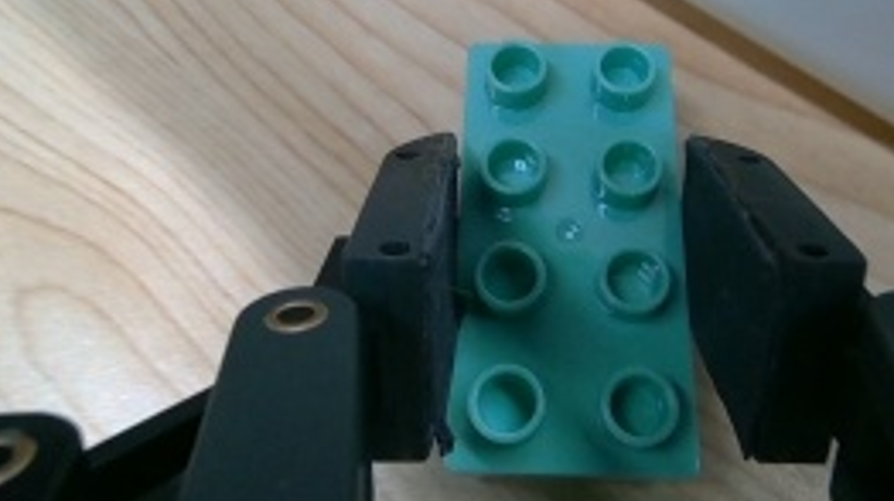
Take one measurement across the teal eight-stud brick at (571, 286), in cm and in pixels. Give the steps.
Actual size: about 6.1 cm
Endpoints: (571, 46), (571, 475)
Size in pixels = 475 - 46 = 429 px
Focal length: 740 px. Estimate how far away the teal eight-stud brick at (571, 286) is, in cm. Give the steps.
Distance = focal length * actual size / size in pixels = 740 * 6.1 / 429 = 10.5 cm
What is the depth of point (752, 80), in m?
0.132
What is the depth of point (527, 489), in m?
0.093
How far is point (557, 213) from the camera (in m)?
0.099
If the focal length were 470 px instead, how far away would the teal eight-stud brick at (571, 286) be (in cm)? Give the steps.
Distance = focal length * actual size / size in pixels = 470 * 6.1 / 429 = 6.7 cm
